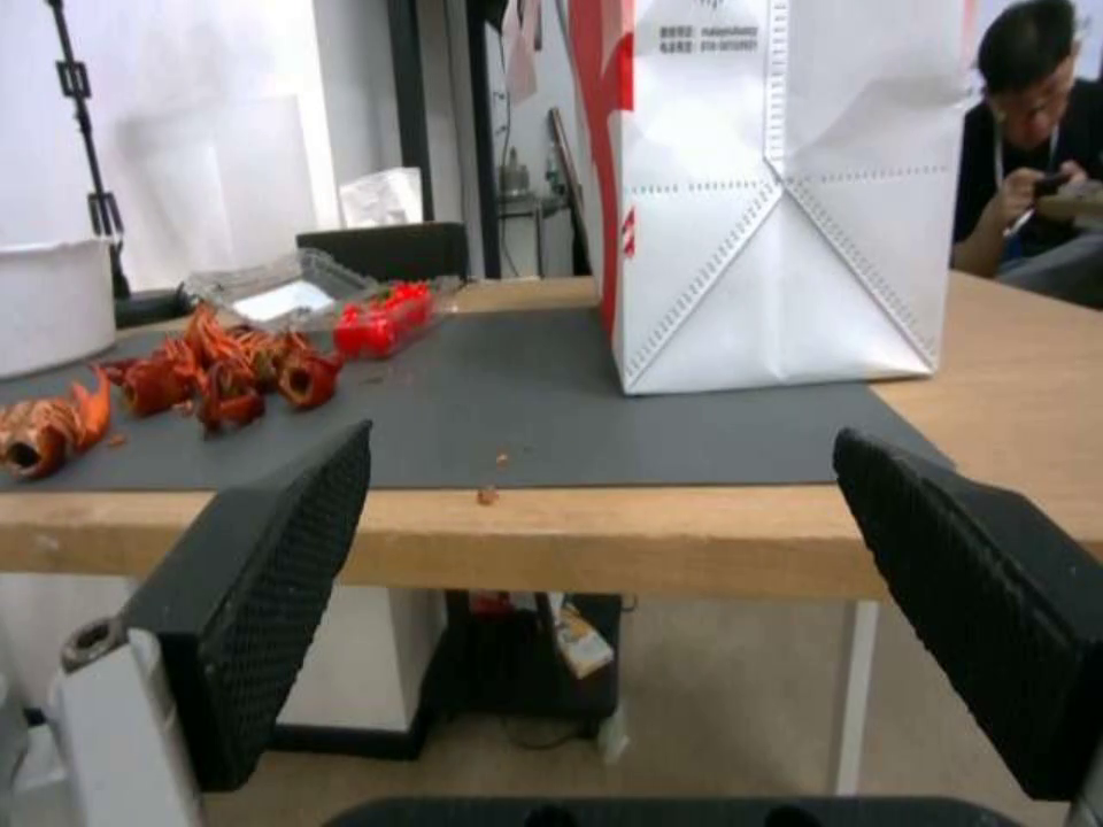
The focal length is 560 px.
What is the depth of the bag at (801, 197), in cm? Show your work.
Physical span ≈ 18.9 cm
Edges: (616, 197), (955, 197)
Span in the image = 955 − 616 = 339 px
Distance from the camera = focal length × physical span ÷ span in the image = 560 × 18.9 ÷ 339 = 31.2 cm
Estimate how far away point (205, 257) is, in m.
0.935
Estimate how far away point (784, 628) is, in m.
1.426
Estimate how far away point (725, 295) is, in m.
0.333
